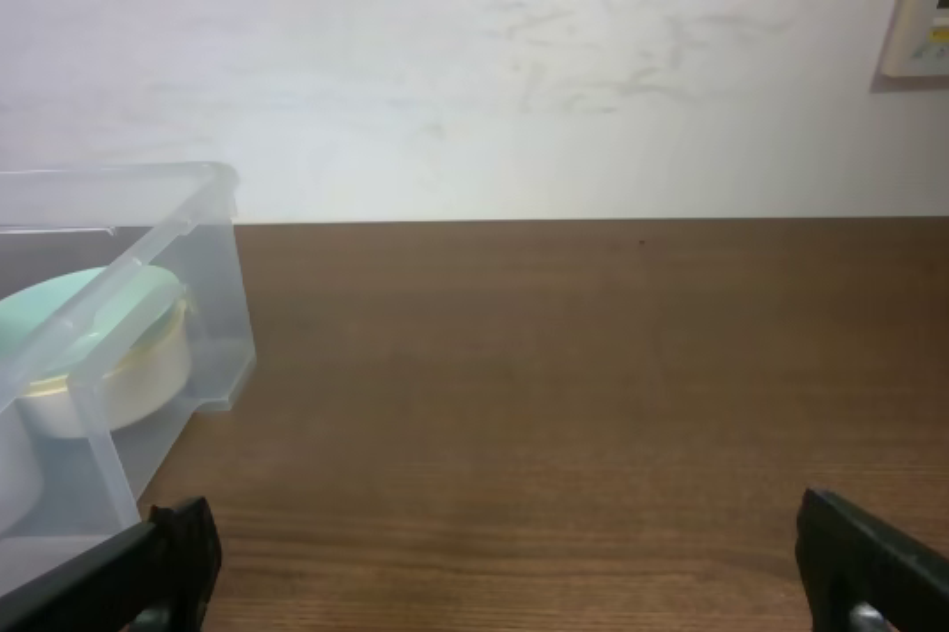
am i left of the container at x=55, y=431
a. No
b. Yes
a
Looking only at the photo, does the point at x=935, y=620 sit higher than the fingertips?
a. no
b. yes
a
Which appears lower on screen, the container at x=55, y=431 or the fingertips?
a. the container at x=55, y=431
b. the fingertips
b
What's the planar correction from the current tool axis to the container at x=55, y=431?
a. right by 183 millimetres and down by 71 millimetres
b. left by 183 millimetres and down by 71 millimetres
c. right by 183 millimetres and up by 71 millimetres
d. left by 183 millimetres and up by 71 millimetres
b
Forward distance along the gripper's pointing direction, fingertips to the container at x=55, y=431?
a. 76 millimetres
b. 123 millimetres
b
